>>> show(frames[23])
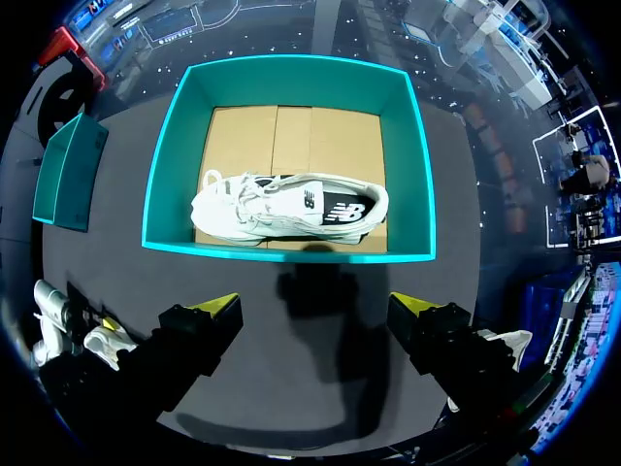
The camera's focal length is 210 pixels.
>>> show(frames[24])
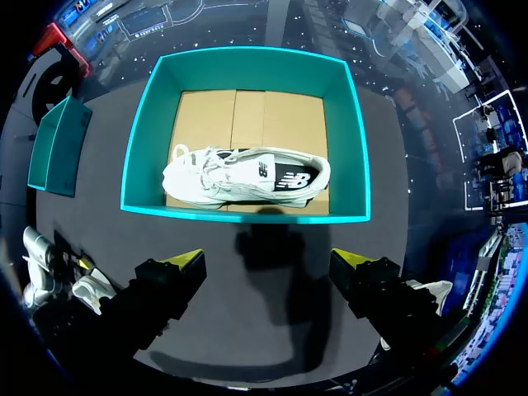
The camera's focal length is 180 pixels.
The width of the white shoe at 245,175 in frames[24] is 79 millimeters.
